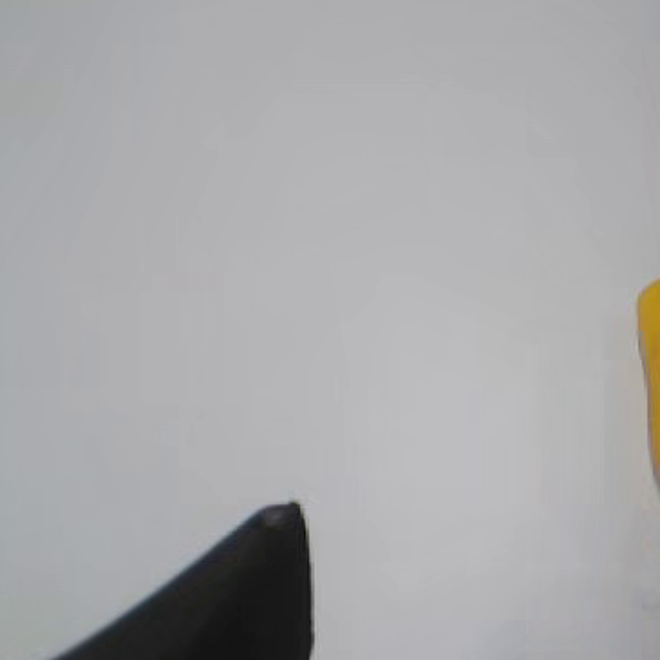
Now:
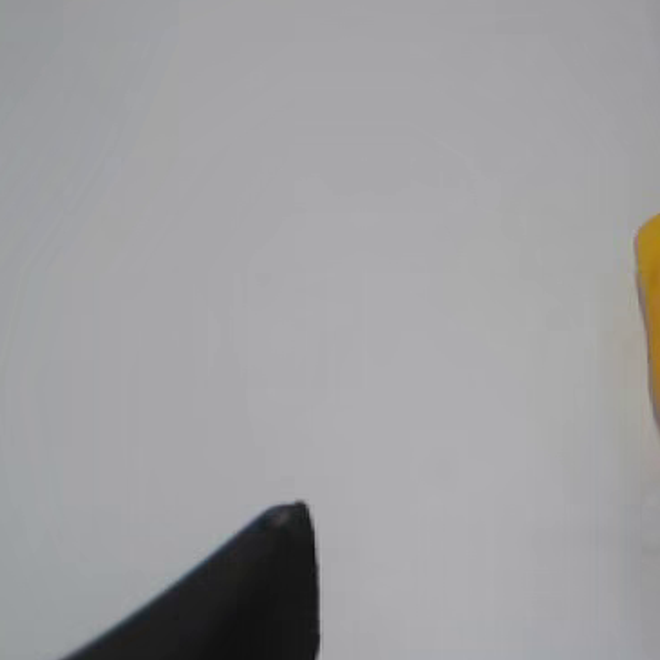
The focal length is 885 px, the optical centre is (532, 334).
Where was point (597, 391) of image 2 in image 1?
[602, 452]
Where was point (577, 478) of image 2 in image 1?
[583, 539]
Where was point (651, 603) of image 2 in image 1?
[650, 658]
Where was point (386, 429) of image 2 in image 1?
[406, 493]
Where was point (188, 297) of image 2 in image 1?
[216, 361]
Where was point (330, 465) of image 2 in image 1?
[356, 530]
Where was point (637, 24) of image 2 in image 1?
[643, 50]
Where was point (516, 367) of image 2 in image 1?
[526, 429]
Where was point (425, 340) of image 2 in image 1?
[441, 403]
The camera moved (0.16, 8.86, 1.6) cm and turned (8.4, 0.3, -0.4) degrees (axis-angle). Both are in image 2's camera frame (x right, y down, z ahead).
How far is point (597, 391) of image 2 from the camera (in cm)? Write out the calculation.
Same point in image 1: (602, 452)
Lens distortion: small
Without the rotation = (602, 452) rotated by (-8.4, -0.3, 0.4) degrees = (598, 588)
Shift in y = 588 - 391 = 197 px
Pixels from centre = 588 - 334 = 254 px
Depth = (focal length * move down - pixels from centre * move ahead) / shift = (885 * 8.86 - 254 * 1.6) / 197 = (7841.1 - 406.4) / 197 = 7434.7 / 197 = 37.7 cm
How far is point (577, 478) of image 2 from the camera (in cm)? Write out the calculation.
Same point in image 1: (583, 539)
Lens distortion: small
Without the rotation = (583, 539) rotated by (-8.4, -0.3, 0.4) degrees = (579, 682)
Shift in y = 682 - 478 = 204 px
Pixels from centre = 682 - 334 = 348 px
Depth = (focal length * move down - pixels from centre * move ahead) / shift = (885 * 8.86 - 348 * 1.6) / 204 = (7841.1 - 556.8) / 204 = 7284.3 / 204 = 35.7 cm
